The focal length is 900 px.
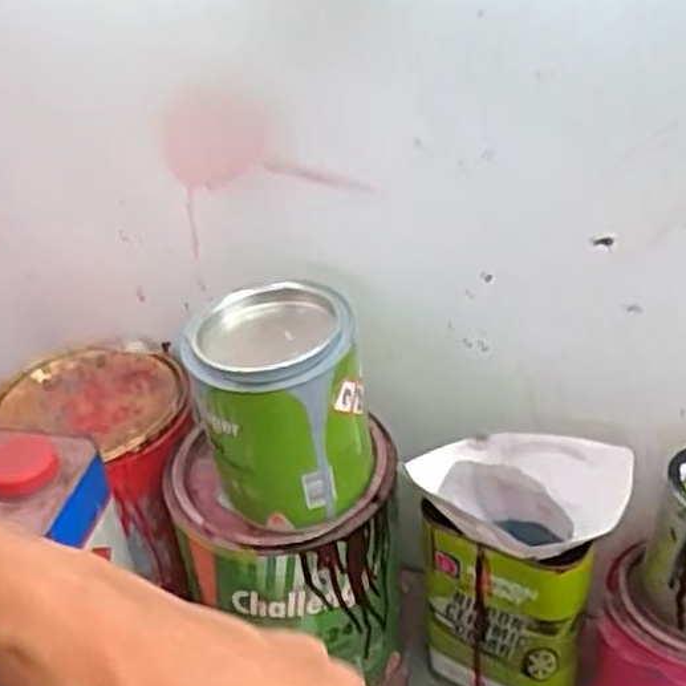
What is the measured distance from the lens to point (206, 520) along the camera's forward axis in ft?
2.004

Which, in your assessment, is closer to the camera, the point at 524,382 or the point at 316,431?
the point at 316,431

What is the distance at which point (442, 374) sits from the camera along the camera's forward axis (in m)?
0.673

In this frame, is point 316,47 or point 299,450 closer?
point 299,450

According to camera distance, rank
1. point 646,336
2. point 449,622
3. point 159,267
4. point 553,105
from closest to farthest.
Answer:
point 553,105, point 646,336, point 449,622, point 159,267

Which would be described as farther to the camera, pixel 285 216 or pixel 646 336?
pixel 285 216

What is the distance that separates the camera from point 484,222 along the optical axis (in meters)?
0.601

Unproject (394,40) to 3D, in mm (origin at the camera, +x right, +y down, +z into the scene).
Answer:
(30, -179, 550)

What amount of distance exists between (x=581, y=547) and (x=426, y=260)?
0.711 ft

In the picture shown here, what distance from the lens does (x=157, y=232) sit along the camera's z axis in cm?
71.6

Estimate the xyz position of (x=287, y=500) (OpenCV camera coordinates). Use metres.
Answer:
(-0.037, 0.105, 0.593)

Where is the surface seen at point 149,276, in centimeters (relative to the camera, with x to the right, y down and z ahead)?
(-16.3, -5.6, 75.3)

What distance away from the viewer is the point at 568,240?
0.578m

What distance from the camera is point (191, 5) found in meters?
0.675

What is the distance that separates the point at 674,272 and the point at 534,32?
16.8cm

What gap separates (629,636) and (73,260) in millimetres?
535

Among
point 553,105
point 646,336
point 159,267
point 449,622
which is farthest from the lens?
point 159,267

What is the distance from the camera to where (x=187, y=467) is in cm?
66.5

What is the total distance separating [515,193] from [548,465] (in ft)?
0.601

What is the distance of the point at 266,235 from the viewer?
678 mm

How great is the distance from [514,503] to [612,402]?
9.6cm

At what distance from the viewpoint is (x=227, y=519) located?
0.617m

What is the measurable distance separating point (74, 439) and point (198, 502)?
0.322 feet
